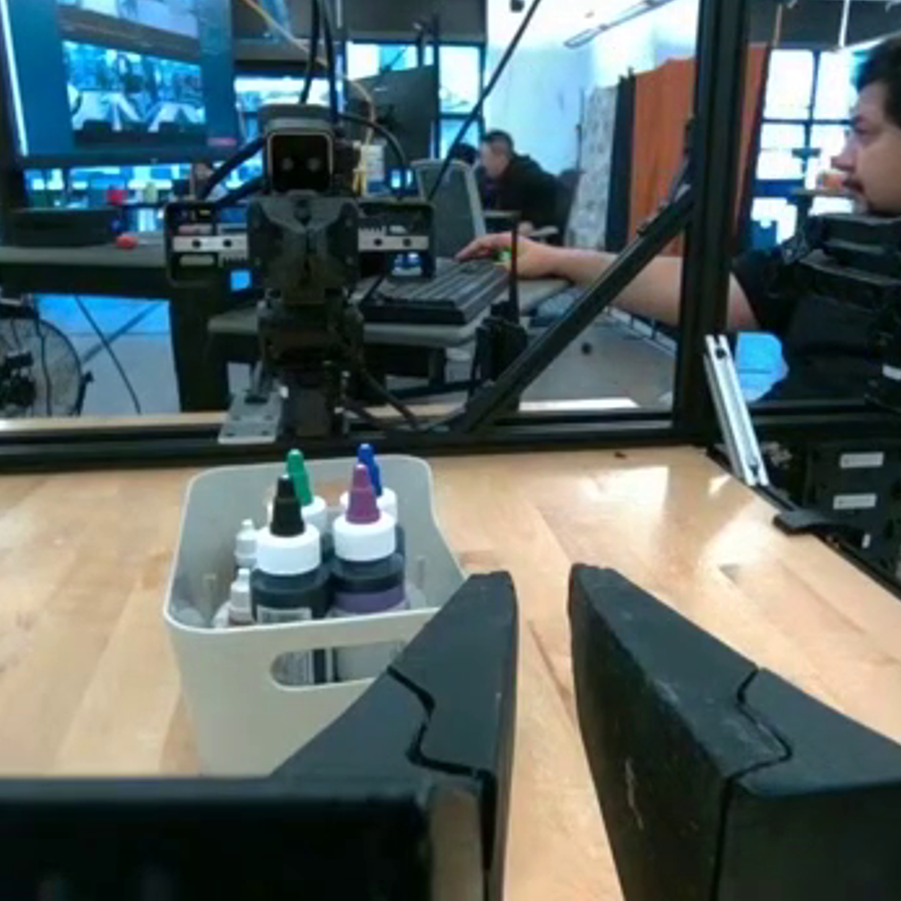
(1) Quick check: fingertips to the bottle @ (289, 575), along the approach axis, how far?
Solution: 23.2 centimeters.
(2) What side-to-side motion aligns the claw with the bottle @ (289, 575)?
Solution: Left: 8.4 centimeters.
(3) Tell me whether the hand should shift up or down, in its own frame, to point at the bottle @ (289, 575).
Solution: Down.
